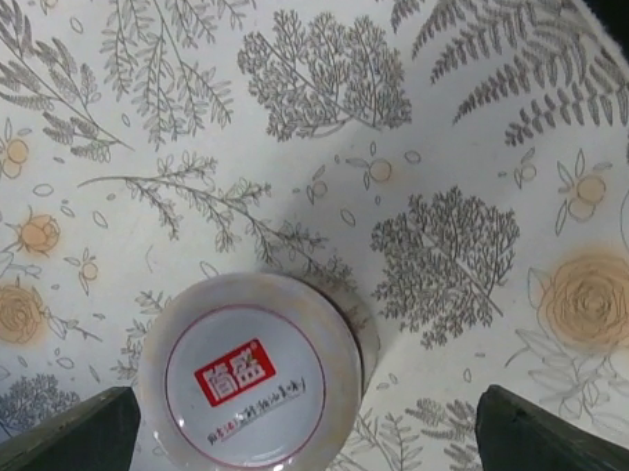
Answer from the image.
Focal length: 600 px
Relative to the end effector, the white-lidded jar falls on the left.
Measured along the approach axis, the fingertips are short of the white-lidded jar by 1 cm.
